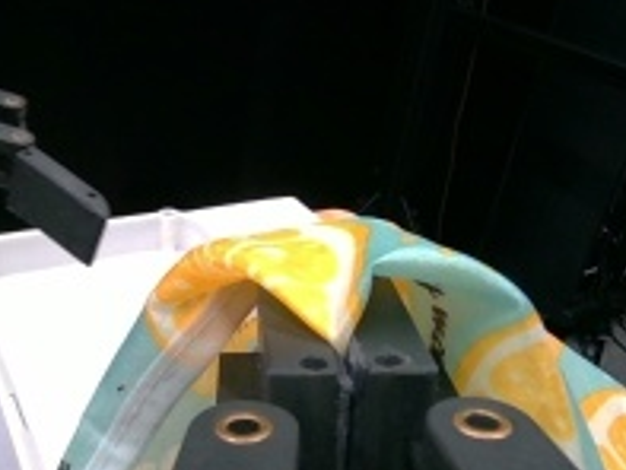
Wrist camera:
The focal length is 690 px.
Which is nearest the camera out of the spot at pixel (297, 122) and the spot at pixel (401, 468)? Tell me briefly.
The closer one is the spot at pixel (401, 468).
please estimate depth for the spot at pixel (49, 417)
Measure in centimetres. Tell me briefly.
It's 42cm away.
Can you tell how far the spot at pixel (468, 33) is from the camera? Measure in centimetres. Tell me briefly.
Looks like 144cm.
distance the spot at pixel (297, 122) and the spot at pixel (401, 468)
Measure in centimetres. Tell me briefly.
It's about 150cm.
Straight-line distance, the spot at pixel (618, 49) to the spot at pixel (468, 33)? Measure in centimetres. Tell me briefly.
Close to 30cm.
